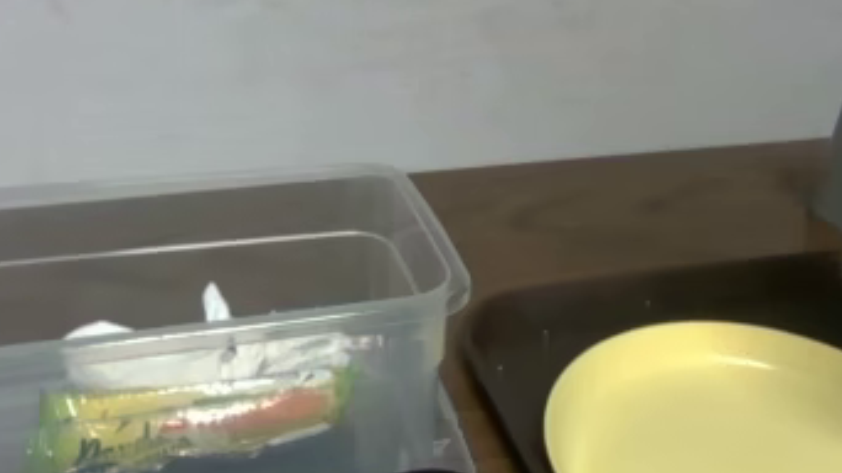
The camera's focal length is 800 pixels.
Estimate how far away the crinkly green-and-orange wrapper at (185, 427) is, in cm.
25.2
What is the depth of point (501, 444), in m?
0.360
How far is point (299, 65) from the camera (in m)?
0.555
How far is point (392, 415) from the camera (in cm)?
29.2
